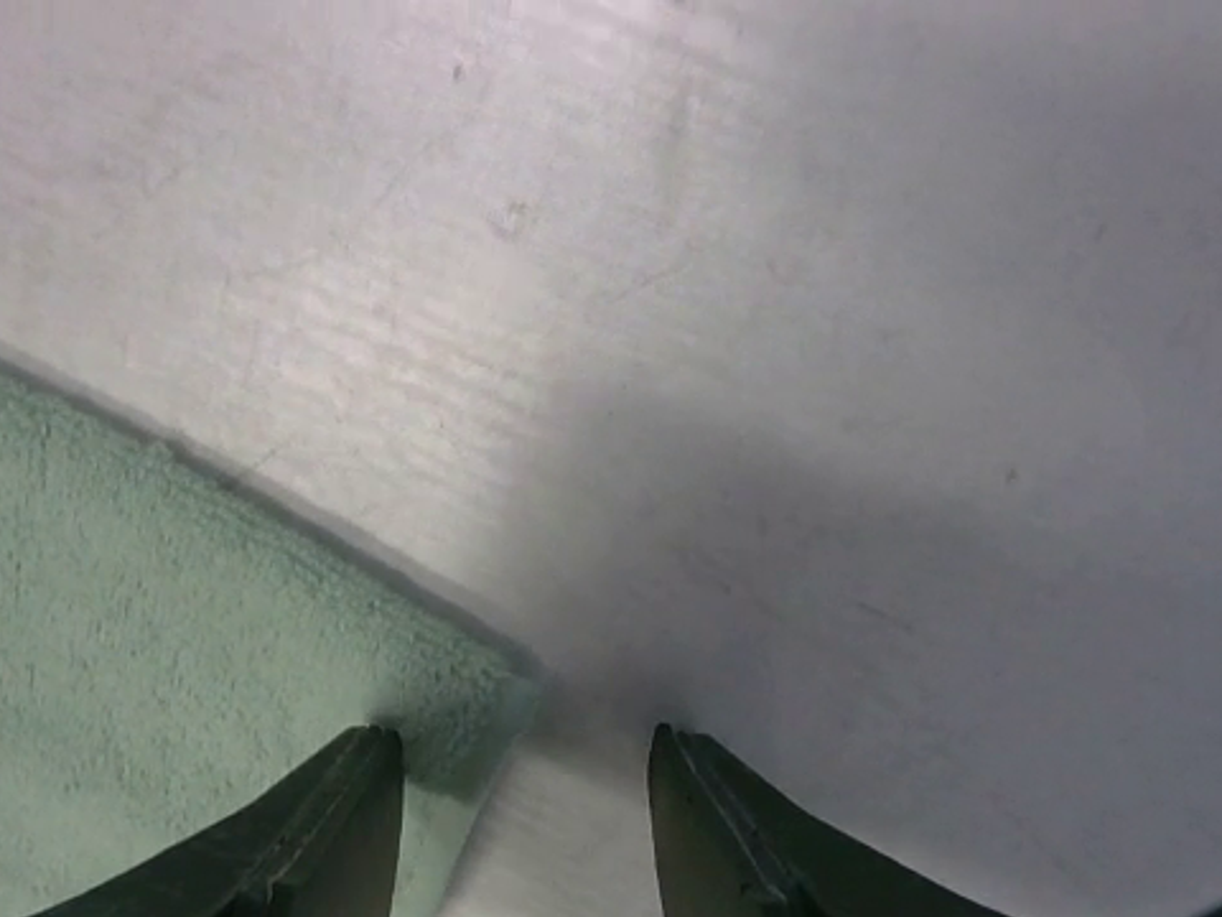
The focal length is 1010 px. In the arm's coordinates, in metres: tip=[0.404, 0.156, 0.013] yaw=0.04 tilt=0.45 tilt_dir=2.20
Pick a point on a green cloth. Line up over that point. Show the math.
Green cloth: at (19, 650)
Going straight down, the gripper lands at: (519, 709)
Gap right in the image ≈ -0.095 m
Gap up in the image ≈ -0.006 m (measured parallel to the ground, though from here the point appears above the landing spot)
Image right, in the arm's axes = (cos(yaw), sin(yaw)) = (cos(0.04), sin(0.04)) = (0.999, 0.040)
Image up, in the arm's axes = (-sin(yaw), cos(yaw)) = (-0.040, 0.999)
Move = gap right × image right + gap up × image up = -0.095 × (0.999, 0.040) + (-0.006) × (-0.040, 0.999) = (-0.095, -0.010) m
Target = tip + move = (0.404, 0.156) + (-0.095, -0.010) = (0.309, 0.146) m
Length of the move = √((-0.095)² + (-0.010)²) = 0.096 m
Lined up to begin with (within 0.02 m)? 0.096 ≥ 0.02, so no
